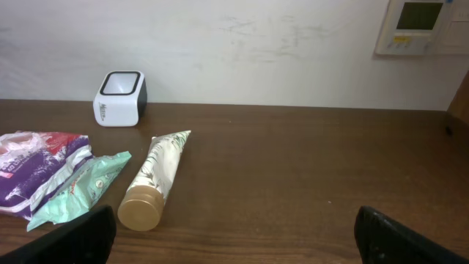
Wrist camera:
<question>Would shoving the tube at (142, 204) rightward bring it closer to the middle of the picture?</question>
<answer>Yes.</answer>
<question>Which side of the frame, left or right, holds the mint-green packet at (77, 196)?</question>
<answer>Left.</answer>
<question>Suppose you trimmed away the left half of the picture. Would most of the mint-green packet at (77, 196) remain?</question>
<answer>No.</answer>
